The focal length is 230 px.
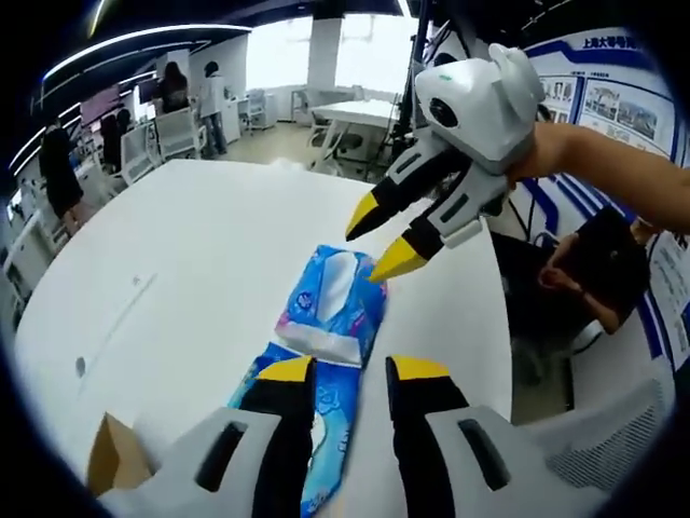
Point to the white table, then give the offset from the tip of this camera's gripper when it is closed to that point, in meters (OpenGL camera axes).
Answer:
(183, 247), offset (-0.308, 0.067, -0.209)

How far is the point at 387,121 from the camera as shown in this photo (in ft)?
5.277

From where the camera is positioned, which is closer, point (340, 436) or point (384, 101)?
point (340, 436)

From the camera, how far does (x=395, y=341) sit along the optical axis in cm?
26.0

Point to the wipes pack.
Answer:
(314,433)

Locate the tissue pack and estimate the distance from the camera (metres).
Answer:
[332, 300], 0.226 metres

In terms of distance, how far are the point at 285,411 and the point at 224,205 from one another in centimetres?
48.4

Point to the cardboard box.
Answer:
(113, 475)

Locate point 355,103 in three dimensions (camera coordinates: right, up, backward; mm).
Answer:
(23, 1834, -2286)

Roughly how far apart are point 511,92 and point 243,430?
19.4cm

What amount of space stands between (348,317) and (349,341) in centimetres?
2.4

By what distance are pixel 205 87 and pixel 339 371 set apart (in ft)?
12.415

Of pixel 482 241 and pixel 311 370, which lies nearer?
pixel 311 370

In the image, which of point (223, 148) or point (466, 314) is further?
point (223, 148)

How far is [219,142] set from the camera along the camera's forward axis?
279.1cm

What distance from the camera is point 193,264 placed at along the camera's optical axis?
30.9 centimetres

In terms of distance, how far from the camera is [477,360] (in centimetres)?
24.2

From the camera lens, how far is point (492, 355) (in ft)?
0.810

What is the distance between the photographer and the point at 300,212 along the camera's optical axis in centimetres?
43.7

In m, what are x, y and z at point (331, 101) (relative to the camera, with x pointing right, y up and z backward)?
(-0.414, 2.930, -3.601)

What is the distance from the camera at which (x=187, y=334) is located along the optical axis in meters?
0.226
